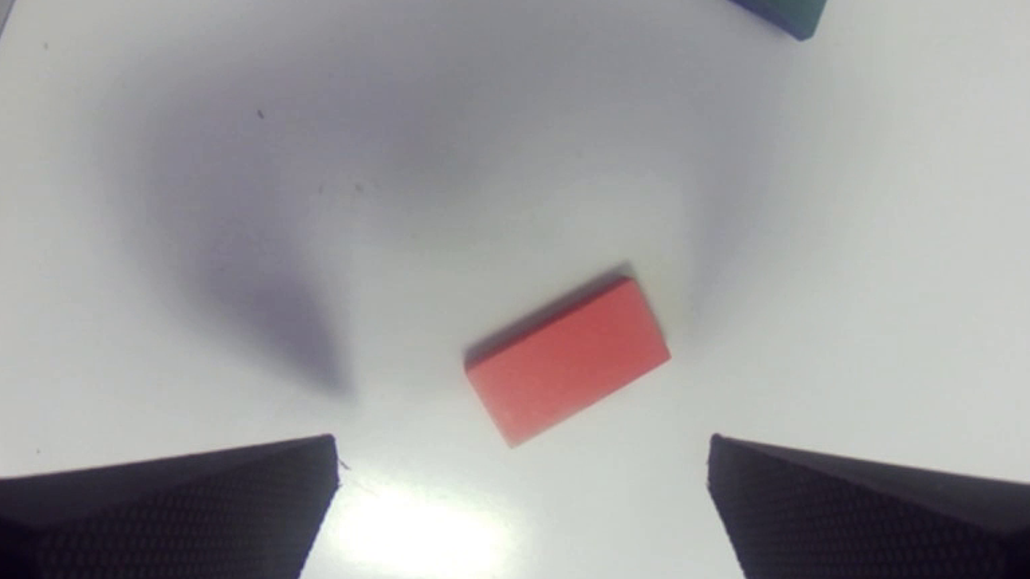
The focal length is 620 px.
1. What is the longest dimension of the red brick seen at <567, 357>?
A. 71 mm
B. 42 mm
B
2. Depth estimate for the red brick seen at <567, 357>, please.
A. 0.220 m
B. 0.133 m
B
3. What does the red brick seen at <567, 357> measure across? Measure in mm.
22 mm
